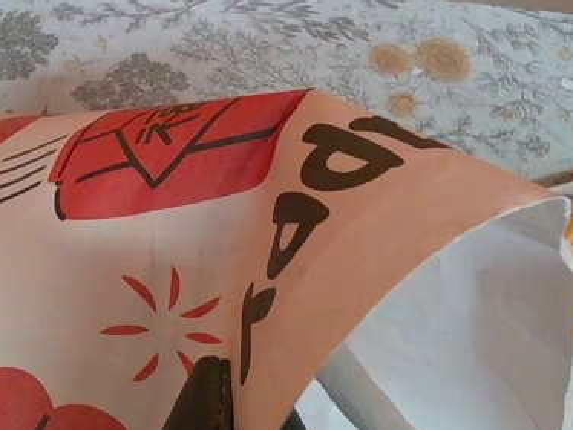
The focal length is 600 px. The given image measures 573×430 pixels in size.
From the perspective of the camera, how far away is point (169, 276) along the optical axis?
0.146 m

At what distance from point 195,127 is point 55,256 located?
52mm

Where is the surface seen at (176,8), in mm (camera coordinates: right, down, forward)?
(-79, -149, 417)

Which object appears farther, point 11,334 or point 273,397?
point 11,334

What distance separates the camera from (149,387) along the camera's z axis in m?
0.133

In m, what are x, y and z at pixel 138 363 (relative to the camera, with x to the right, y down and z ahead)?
(-0.034, 0.034, 0.138)

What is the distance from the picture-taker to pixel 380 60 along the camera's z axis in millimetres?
427

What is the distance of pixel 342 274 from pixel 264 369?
18 mm

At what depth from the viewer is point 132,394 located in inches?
5.27

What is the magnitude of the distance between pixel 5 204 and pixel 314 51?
0.952 ft

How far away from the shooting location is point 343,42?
429mm

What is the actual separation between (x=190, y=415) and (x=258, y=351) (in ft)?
0.060

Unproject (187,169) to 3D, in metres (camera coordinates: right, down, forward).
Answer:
(-0.026, -0.012, 0.157)

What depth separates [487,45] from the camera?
1.479 feet

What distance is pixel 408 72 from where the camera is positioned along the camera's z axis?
1.400ft

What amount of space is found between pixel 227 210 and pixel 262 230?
0.026m

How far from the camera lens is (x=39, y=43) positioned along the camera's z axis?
384 mm

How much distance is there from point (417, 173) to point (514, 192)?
15mm

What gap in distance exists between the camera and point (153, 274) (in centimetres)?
14.9

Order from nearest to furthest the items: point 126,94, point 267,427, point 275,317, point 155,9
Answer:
point 267,427 < point 275,317 < point 126,94 < point 155,9

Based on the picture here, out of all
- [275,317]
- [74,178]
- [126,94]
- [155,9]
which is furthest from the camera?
[155,9]

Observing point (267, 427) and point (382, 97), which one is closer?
point (267, 427)
